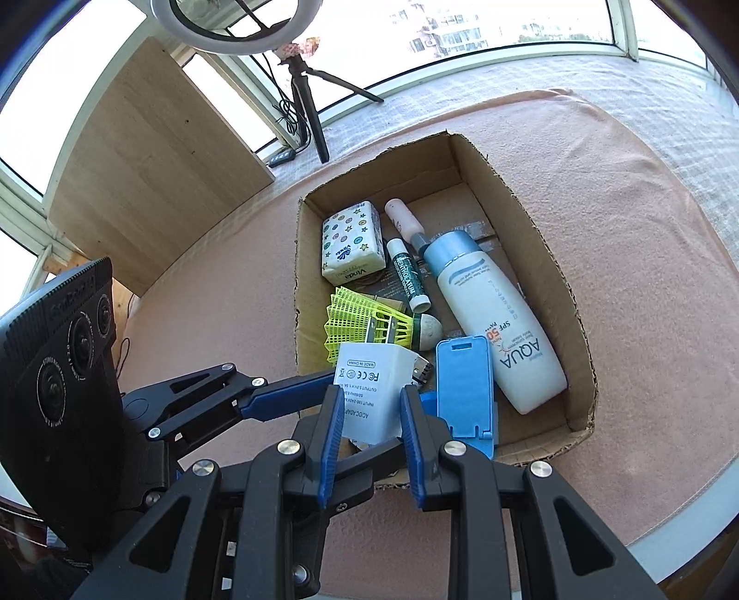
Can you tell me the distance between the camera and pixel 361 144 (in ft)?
1.259

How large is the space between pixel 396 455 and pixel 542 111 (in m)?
0.433

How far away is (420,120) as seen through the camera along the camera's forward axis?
1.138ft

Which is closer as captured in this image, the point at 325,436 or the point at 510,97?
the point at 325,436

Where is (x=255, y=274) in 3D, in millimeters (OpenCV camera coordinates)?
(-156, -62, 361)

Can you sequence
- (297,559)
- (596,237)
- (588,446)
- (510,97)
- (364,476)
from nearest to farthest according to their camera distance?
(297,559)
(364,476)
(588,446)
(596,237)
(510,97)

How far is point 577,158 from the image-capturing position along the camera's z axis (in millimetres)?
213

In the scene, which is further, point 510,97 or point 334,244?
point 510,97

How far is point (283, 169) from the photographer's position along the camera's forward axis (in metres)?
0.471

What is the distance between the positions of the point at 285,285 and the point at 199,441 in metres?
0.234

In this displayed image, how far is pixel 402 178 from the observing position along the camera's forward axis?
25.8cm

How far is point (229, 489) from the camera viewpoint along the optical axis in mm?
65

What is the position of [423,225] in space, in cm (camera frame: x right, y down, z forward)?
(5.0, -9.1, 26.0)

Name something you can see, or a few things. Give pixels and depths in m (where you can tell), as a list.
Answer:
- charger [370, 393]: 0.125 m
- box [545, 240]

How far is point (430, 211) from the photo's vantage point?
26.3cm

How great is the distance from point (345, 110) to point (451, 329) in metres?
0.500

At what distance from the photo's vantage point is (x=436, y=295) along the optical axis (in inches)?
8.85

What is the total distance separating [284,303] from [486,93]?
1.473 ft
